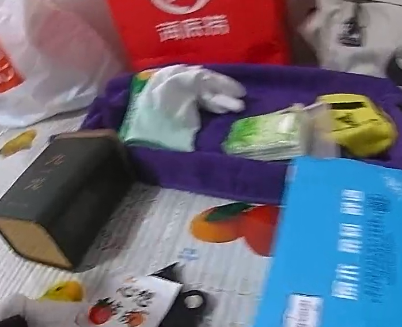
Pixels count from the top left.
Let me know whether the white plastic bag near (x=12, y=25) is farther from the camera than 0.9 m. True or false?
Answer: False.
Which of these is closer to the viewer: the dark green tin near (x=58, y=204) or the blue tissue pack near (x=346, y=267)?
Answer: blue tissue pack
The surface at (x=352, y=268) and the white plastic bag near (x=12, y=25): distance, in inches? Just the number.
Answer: 18.8
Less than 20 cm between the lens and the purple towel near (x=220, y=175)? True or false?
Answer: False.
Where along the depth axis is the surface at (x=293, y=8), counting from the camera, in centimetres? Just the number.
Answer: 50.4
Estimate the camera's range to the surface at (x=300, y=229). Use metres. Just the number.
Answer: 0.194
